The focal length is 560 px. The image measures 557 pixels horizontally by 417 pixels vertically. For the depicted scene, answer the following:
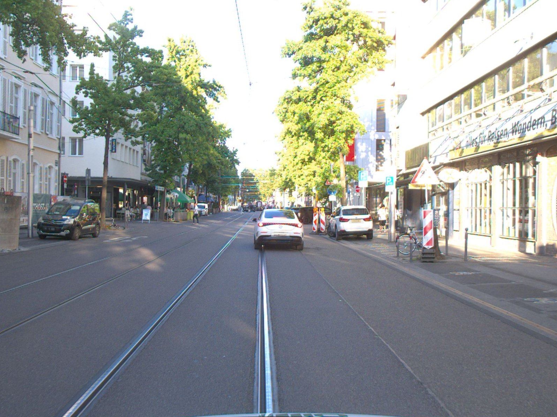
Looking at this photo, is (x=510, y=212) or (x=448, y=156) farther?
(x=448, y=156)

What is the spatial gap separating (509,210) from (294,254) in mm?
9517

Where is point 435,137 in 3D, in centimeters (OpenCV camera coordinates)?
(811, -350, 2907)

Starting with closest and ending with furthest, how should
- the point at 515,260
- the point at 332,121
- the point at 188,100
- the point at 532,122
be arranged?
1. the point at 515,260
2. the point at 532,122
3. the point at 332,121
4. the point at 188,100

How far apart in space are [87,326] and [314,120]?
1175 inches

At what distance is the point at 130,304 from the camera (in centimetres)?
868

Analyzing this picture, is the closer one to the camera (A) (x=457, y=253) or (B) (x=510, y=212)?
(A) (x=457, y=253)

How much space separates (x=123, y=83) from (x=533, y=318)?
104 feet

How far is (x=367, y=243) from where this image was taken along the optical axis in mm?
26134

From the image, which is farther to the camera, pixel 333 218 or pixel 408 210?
pixel 408 210

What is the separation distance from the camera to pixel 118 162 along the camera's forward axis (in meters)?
54.2

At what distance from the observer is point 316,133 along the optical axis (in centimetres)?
3804

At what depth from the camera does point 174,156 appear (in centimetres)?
5443

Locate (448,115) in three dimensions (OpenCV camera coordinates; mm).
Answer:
(8369, -4377, 27754)

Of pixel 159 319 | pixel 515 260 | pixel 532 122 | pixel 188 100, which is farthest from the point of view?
pixel 188 100

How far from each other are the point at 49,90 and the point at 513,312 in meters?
34.6

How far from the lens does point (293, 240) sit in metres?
19.9

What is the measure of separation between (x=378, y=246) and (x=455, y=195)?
6338 mm

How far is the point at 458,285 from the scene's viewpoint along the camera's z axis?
39.2 ft

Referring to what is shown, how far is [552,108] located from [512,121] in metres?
2.73

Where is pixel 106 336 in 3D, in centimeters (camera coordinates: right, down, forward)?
(-200, 143, 654)

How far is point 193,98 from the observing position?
178 feet

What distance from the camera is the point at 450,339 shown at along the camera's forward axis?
6906 millimetres
